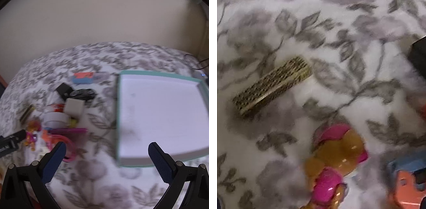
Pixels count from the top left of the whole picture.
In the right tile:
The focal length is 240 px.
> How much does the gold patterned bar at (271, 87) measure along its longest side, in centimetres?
around 8.1cm
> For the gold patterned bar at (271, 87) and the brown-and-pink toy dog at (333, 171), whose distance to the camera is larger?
the gold patterned bar
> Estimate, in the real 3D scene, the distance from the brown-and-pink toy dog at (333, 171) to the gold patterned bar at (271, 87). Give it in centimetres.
around 10.1cm
